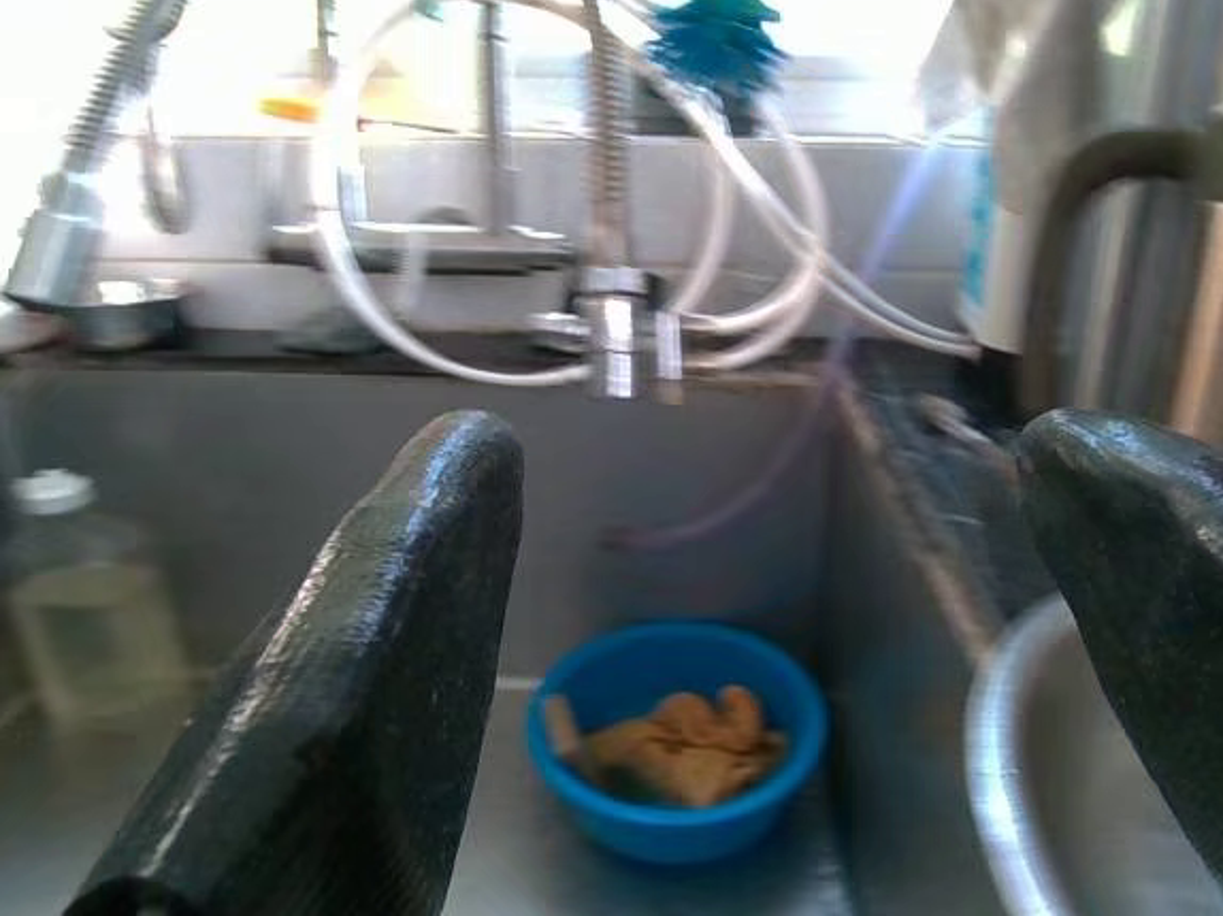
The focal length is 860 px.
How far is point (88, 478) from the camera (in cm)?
53.1
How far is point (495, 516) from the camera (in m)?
0.09
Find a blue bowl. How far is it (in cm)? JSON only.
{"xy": [618, 676], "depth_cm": 52.6}
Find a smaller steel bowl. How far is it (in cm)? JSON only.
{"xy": [131, 314], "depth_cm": 51.0}
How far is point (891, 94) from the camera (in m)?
0.53
